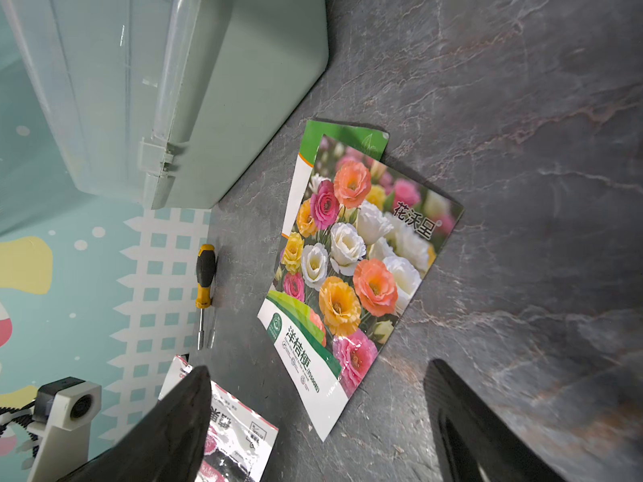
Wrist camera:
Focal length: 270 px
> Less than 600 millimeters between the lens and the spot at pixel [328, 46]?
Yep.
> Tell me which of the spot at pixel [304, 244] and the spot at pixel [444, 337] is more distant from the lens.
That would be the spot at pixel [304, 244].
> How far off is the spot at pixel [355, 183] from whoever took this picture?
186 millimeters or so.
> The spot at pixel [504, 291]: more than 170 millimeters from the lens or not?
Nope.
